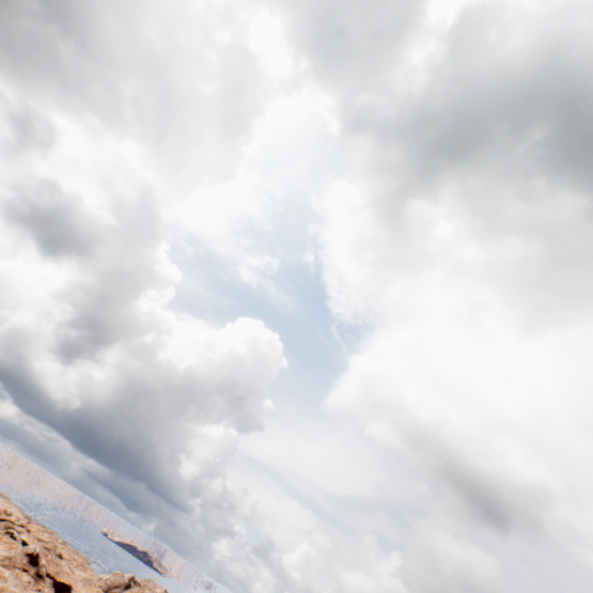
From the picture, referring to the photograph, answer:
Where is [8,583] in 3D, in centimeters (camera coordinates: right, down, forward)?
(-3381, 3370, 3905)

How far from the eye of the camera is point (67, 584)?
57162 mm

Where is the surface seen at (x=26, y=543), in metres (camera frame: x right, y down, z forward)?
(-45.62, 41.69, 56.42)

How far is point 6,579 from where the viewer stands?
131 ft

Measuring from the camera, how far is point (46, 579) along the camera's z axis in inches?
1978

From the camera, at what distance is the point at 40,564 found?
50.4 meters

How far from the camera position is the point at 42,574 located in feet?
163

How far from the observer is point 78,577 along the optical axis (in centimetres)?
6874

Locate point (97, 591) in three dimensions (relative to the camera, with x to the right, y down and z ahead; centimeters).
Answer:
(-3879, 5753, 6493)

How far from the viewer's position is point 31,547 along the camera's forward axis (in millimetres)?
50828

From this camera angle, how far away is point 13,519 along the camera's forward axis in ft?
220

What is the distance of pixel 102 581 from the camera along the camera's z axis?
7792 cm
